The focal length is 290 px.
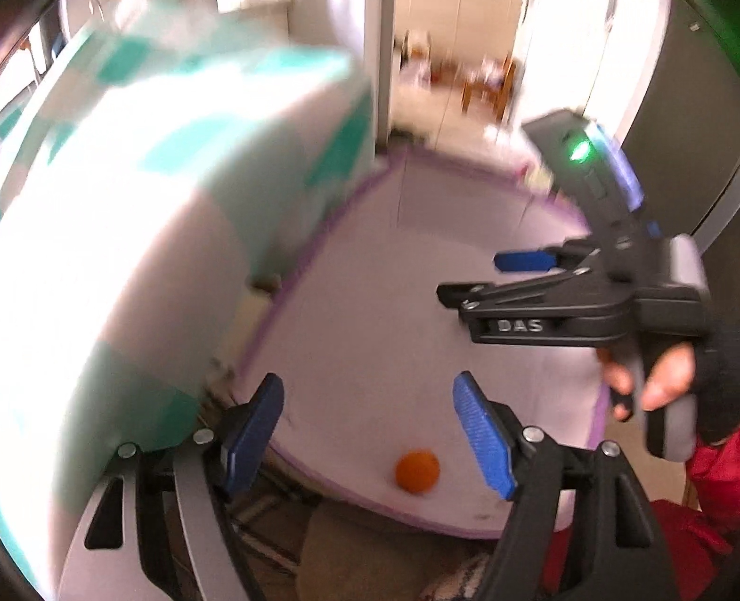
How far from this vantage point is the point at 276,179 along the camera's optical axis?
0.102m

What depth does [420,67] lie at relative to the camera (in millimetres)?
1861

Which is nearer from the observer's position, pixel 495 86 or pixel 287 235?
pixel 287 235

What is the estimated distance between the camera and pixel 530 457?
6.2 cm

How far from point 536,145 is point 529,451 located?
0.406ft

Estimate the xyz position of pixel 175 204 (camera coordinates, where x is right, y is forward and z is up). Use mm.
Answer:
(-57, 68, 29)

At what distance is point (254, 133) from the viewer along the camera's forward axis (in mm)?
91

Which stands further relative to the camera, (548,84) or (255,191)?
(548,84)

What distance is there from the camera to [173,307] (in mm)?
68

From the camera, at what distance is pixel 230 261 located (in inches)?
3.47

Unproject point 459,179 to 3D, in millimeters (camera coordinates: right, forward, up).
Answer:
(98, 291, 134)

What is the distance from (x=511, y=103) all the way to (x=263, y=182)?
7.130 feet

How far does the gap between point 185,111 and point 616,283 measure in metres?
0.228

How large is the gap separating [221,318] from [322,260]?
0.481 feet

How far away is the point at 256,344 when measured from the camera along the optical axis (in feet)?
0.600

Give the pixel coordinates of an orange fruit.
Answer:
(417,471)

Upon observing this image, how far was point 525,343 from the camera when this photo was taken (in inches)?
4.84

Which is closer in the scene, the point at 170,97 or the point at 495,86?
the point at 170,97
